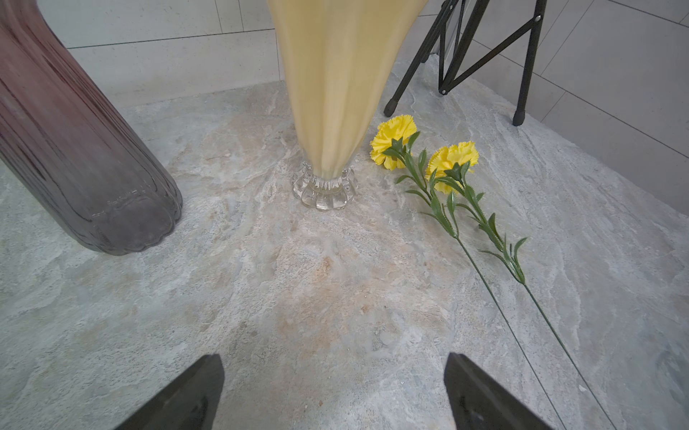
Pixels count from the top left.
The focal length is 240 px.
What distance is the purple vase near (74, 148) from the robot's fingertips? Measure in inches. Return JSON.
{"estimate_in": 8.8}

